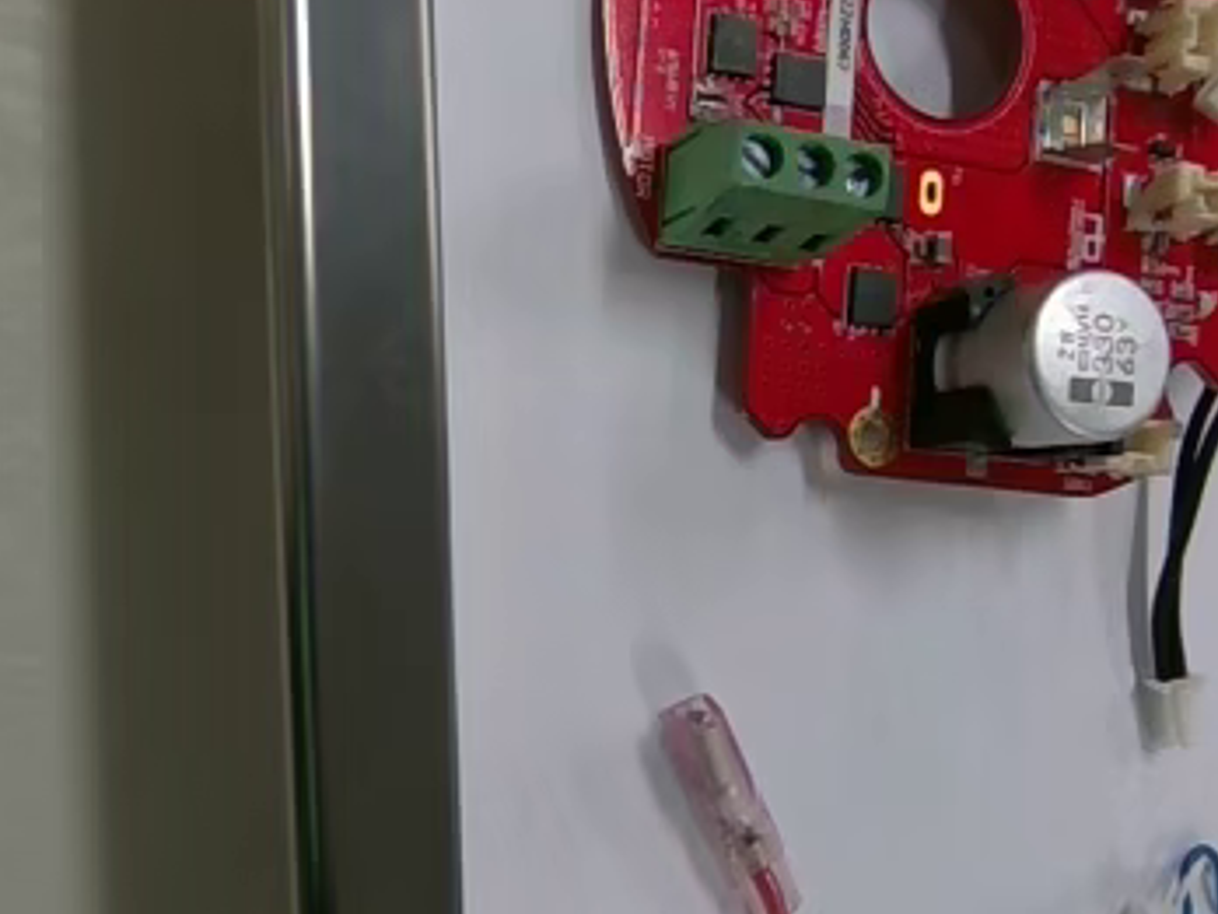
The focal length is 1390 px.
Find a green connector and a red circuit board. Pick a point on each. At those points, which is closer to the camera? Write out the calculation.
Green connector: at (768, 194), depth ≈ 14.4 cm
Red circuit board: at (985, 194), depth ≈ 16.7 cm
Compare the depths: 14.4 < 16.7
Closer: green connector
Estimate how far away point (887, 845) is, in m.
0.170
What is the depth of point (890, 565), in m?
0.170
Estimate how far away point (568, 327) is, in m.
0.154
